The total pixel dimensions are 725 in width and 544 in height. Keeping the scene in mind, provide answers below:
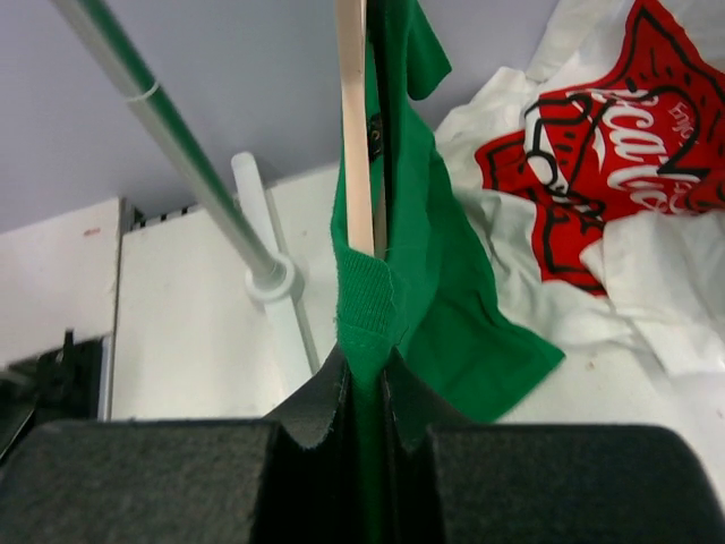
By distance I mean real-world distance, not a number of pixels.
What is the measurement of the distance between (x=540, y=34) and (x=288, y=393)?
1.584 ft

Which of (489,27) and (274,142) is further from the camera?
(274,142)

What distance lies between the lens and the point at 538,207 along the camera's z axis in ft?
1.332

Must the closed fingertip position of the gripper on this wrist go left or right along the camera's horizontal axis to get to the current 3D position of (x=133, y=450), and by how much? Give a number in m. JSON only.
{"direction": "left", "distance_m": 0.016}

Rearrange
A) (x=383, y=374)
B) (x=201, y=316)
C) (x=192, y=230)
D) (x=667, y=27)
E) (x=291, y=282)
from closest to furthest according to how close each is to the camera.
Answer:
(x=383, y=374)
(x=667, y=27)
(x=291, y=282)
(x=201, y=316)
(x=192, y=230)

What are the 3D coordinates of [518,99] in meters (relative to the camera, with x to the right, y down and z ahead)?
(0.174, -0.213, 0.525)

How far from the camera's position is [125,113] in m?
0.478

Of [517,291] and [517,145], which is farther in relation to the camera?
[517,145]

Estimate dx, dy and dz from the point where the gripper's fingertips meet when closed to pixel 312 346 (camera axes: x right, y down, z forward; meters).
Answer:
(-0.057, 0.048, 0.289)

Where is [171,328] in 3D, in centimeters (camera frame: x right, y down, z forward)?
(-21.8, 5.3, 48.3)

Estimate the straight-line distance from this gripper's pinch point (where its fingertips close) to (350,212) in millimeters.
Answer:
46

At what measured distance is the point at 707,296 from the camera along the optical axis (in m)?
0.320

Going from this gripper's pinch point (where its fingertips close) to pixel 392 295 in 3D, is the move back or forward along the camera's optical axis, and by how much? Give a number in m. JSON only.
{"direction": "back", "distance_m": 0.033}

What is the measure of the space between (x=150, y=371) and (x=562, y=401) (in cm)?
40.4

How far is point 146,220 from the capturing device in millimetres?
594

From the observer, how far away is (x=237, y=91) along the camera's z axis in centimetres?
48.5

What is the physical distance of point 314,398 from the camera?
9.1cm

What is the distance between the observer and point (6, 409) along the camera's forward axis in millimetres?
341

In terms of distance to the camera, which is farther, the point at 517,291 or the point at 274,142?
the point at 274,142

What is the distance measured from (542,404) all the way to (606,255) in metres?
0.142

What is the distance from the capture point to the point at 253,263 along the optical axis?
0.418 metres

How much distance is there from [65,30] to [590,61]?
49.7 cm

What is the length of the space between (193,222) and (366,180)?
481 mm

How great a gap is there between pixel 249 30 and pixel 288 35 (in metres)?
0.038

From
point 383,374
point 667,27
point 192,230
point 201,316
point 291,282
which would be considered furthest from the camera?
point 192,230

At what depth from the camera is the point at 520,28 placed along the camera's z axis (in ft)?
1.627

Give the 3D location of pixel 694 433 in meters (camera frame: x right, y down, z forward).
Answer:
(0.256, 0.122, 0.348)
